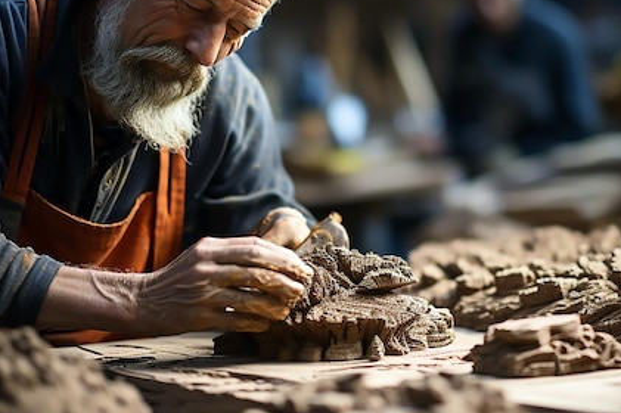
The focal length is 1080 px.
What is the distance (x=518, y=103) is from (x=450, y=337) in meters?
5.58

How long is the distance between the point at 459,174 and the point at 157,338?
19.5ft

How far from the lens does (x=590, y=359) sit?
229 cm

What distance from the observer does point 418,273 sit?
11.3 ft

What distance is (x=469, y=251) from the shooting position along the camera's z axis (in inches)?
144

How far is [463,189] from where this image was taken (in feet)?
26.5

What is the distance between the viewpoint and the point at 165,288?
258 centimetres

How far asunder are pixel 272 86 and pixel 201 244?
1116 centimetres

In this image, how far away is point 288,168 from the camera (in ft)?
30.0

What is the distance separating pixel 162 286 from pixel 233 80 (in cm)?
103

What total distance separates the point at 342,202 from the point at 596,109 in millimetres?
2120

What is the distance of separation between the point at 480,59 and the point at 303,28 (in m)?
5.64

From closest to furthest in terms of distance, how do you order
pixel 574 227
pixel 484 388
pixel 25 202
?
1. pixel 484 388
2. pixel 25 202
3. pixel 574 227

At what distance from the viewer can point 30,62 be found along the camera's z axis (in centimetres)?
299

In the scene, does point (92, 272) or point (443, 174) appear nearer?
point (92, 272)

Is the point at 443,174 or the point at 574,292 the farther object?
the point at 443,174

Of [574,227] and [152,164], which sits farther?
[574,227]

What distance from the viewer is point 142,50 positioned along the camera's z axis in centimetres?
290

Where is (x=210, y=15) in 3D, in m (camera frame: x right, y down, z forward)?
(-0.27, -0.51, 2.86)

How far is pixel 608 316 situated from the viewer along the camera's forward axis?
2683 mm

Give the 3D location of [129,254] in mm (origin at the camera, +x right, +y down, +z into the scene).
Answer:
(-541, 143, 3225)

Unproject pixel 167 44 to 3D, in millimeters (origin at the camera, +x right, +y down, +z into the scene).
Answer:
(-388, -438, 2922)

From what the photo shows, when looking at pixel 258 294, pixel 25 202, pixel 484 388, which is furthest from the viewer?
pixel 25 202
